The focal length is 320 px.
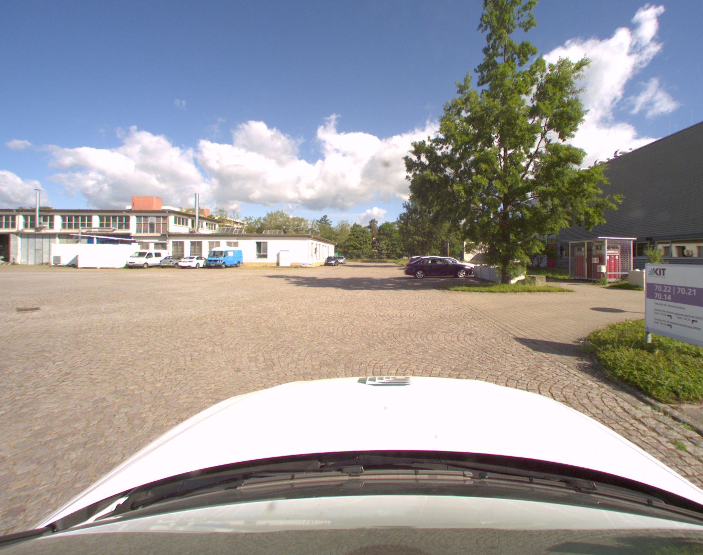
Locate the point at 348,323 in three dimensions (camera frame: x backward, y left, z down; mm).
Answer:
(-7388, 30, 1021)

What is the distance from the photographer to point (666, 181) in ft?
58.4

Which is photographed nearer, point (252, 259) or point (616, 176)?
point (616, 176)

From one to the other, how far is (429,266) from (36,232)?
52.9 m

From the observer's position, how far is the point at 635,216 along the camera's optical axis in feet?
66.8

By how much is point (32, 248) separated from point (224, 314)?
5460 cm

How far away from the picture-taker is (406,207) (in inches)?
1657

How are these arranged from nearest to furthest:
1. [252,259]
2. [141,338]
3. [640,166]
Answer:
[141,338]
[640,166]
[252,259]

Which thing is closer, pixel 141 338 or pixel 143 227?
pixel 141 338

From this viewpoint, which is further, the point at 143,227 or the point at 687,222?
the point at 143,227

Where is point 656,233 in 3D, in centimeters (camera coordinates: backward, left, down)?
(-1881, -1960, -272)

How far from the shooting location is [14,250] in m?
46.5

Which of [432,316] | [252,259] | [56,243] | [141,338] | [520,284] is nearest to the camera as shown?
[141,338]

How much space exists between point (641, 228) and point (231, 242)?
4261 cm

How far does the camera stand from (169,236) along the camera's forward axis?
146 ft

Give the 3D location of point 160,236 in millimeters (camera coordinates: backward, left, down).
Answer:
(-44881, 25039, -5508)

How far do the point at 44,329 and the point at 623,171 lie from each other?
101ft

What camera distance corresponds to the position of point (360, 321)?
24.8 ft

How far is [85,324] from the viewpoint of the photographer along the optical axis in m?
8.05

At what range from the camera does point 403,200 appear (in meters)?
41.7

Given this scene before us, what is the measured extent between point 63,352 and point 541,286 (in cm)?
1461

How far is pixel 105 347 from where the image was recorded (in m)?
6.02

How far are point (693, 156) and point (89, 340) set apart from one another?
2704 cm
